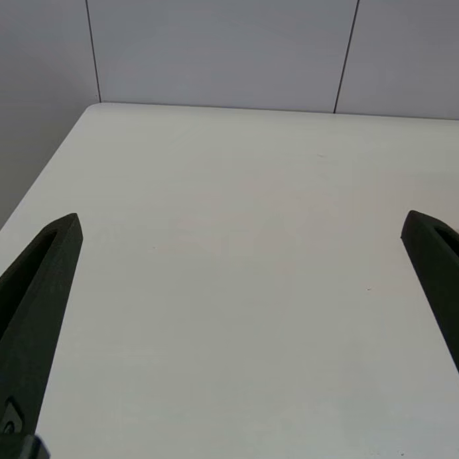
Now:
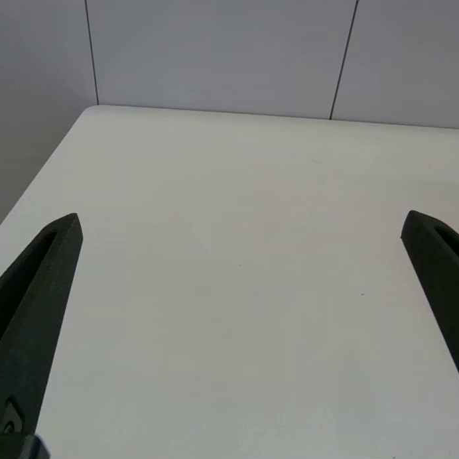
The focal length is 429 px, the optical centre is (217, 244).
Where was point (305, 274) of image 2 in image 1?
[310, 270]
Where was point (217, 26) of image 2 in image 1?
[219, 21]
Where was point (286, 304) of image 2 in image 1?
[292, 300]
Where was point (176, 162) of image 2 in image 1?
[179, 158]
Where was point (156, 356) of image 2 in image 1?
[161, 354]
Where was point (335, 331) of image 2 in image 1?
[341, 327]
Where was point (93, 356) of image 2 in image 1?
[97, 354]
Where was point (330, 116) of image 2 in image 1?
[334, 110]
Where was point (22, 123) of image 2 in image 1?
[25, 122]
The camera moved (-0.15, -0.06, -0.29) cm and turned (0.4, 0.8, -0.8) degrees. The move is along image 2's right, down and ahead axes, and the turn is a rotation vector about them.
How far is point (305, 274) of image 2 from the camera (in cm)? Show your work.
In image 1: (310, 270)
Lens distortion: small
With the camera's turn undone = (310, 270) rotated by (-0.4, -0.8, 0.8) degrees = (303, 274)
Parallax in x = 303 - 305 = -2 px, too small to triangulate
Depth by eye: about 38.7 cm
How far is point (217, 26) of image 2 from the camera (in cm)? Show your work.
In image 1: (219, 21)
Lens distortion: small
With the camera's turn undone = (219, 21) rotated by (-0.4, -0.8, 0.8) degrees = (216, 25)
Parallax in x = 216 - 217 = -1 px, too small to triangulate
Depth by eye: about 57.6 cm
